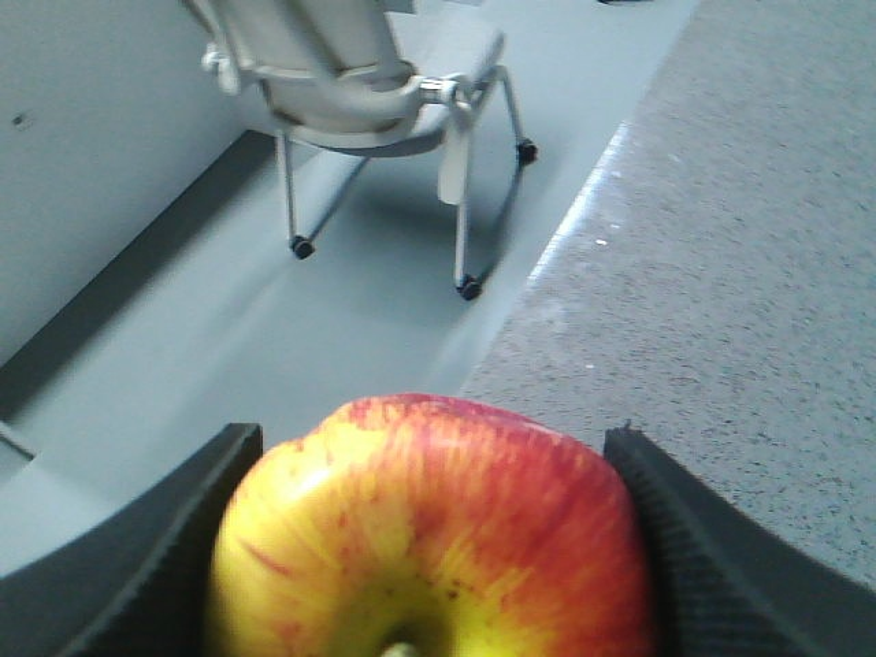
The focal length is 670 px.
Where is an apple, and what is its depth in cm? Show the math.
Pixel: (433, 526)
Edges: (221, 525), (637, 525)
Apparent span = 637 − 221 = 416 px
Actual span ≈ 5.8 cm
Distance from the camera = focal length × actual span / apparent span = 670 × 5.8 / 416 = 9.3 cm
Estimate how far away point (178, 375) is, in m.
1.654
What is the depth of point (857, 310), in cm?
49.8
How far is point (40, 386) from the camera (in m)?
1.721
